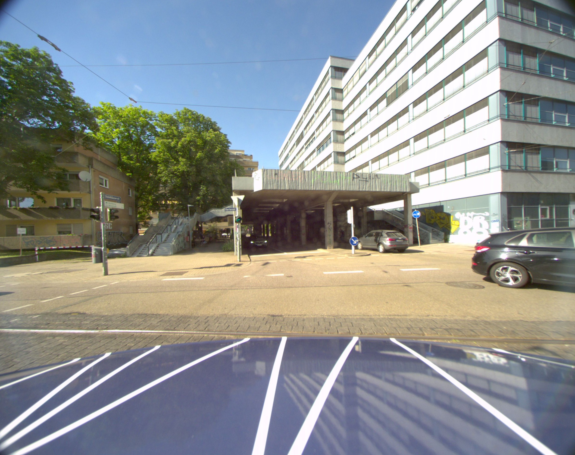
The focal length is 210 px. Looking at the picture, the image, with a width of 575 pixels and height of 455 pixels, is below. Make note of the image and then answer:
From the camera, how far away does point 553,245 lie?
15.6ft

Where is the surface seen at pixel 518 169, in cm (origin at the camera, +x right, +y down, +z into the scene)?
(1767, -441, 1635)

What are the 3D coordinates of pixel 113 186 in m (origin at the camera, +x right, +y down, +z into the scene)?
(-21.73, -5.10, 26.17)

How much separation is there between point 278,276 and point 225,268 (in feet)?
12.1

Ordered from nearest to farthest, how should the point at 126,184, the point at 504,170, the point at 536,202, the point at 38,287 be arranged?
the point at 38,287
the point at 504,170
the point at 536,202
the point at 126,184

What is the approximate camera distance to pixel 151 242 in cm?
1972

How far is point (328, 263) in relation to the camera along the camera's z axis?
36.8ft

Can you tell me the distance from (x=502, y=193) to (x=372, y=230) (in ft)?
51.3

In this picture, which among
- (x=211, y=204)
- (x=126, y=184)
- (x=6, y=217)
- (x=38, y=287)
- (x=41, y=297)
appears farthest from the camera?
(x=211, y=204)

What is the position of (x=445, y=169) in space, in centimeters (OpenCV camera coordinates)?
(1482, -544, 2004)

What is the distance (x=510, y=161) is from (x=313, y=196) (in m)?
15.0

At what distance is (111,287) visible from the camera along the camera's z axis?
736 cm

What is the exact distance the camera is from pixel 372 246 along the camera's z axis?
50.6ft

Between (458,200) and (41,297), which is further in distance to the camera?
(458,200)

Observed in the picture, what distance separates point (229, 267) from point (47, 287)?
22.8 feet

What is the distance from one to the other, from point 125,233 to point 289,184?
85.4 ft

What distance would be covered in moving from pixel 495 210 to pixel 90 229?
37.4 meters

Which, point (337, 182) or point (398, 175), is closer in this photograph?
point (337, 182)

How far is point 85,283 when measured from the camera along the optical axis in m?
8.17

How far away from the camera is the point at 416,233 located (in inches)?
829

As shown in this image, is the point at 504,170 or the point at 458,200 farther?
the point at 458,200

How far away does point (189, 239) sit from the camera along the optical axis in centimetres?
2193

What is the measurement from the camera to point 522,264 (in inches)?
196
